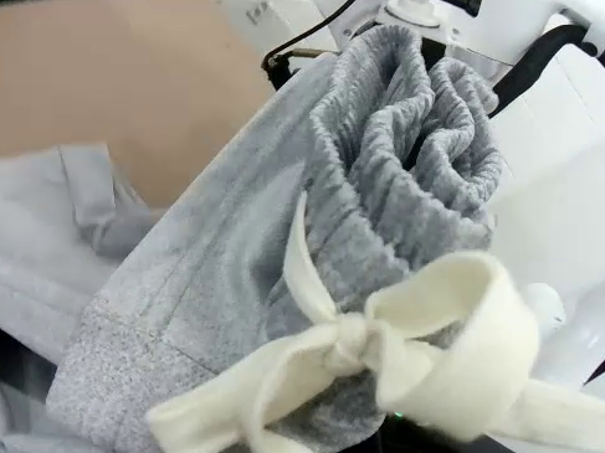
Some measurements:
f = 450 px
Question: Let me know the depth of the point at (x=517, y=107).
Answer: ~1472 mm

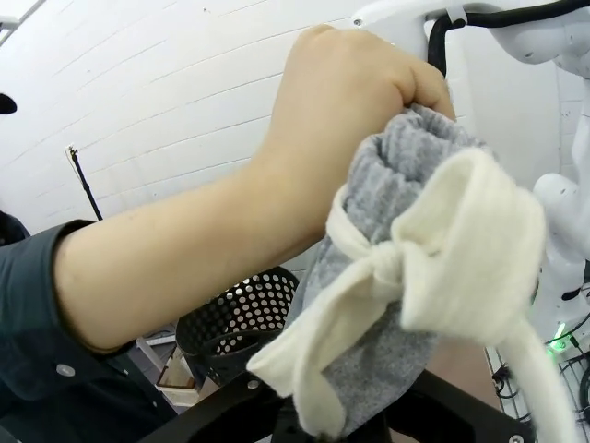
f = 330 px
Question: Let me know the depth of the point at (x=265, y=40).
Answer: ~1433 mm

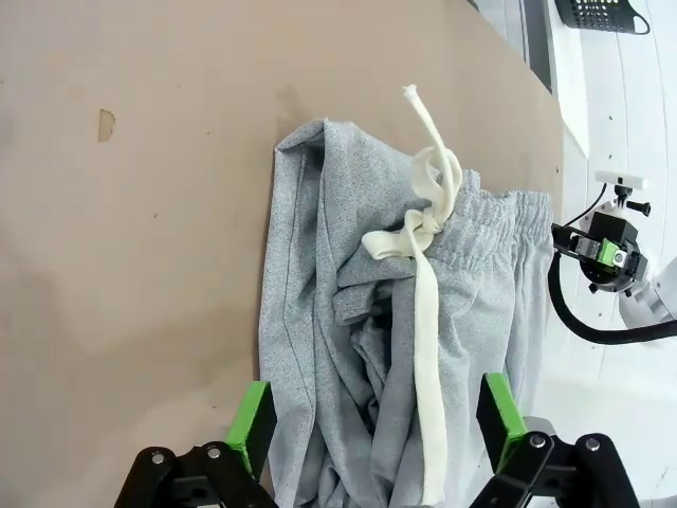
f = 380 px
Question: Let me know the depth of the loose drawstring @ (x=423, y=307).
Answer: ~166 mm

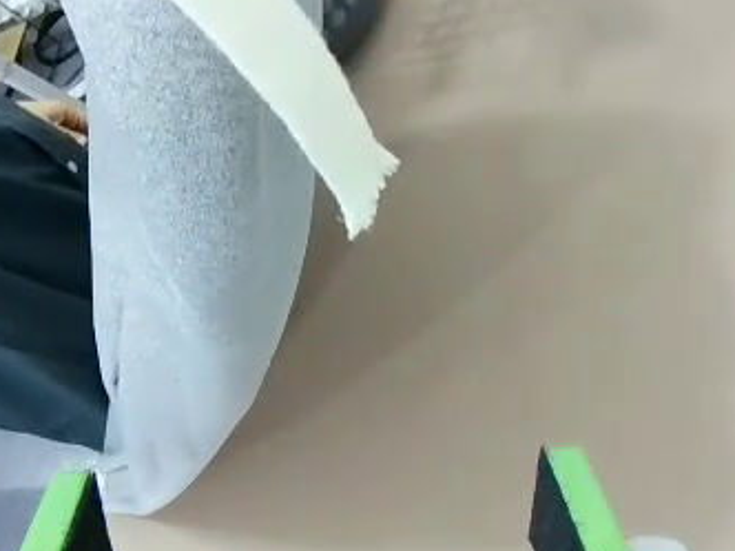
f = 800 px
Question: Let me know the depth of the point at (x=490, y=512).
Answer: ~448 mm

